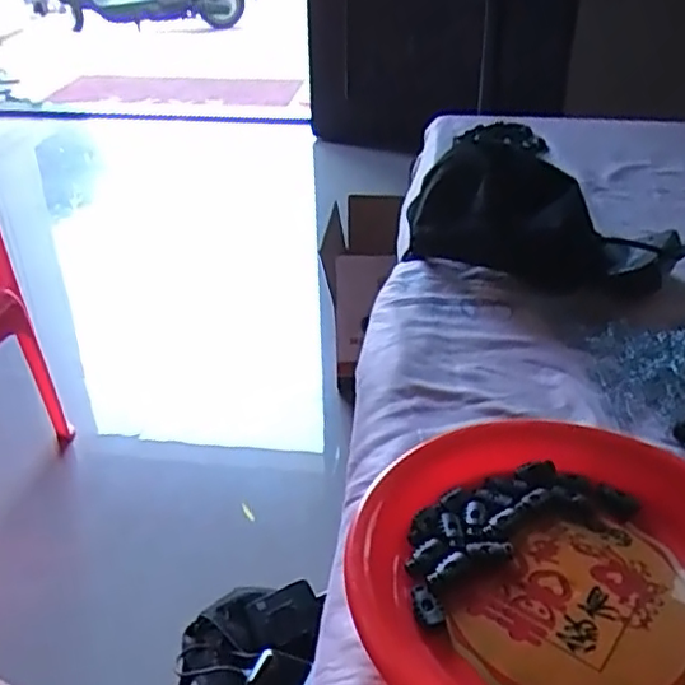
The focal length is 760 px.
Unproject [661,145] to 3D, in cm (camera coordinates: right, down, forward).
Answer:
(43.5, -26.8, 103.7)

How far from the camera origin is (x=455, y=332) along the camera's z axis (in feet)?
2.226

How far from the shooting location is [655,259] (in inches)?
27.46

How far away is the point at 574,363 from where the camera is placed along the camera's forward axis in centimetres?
63.7

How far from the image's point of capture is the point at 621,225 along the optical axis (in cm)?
85.6

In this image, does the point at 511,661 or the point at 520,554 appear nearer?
the point at 511,661

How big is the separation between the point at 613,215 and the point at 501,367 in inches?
12.91

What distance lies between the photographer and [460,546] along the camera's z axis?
1.546 feet

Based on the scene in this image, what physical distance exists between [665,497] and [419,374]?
0.677 ft

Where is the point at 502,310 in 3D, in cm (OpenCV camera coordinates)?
(14.9, -3.0, 70.5)

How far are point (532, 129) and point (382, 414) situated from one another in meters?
0.634

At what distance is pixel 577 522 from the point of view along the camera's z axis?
19.44 inches

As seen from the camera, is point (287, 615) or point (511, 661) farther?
point (287, 615)

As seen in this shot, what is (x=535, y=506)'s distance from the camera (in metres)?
0.502

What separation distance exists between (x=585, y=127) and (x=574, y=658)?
860mm

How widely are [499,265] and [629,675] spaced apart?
1.434ft

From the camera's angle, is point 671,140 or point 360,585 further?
point 671,140

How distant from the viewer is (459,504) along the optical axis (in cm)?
50.4

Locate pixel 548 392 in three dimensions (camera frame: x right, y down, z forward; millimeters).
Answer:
(165, 40, 611)

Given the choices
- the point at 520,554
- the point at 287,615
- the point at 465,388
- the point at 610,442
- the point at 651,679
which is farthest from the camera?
the point at 287,615

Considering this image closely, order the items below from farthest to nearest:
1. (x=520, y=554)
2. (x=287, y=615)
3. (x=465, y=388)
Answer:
(x=287, y=615) → (x=465, y=388) → (x=520, y=554)

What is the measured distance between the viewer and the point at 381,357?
0.647 metres

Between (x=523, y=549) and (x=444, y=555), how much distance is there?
52 millimetres
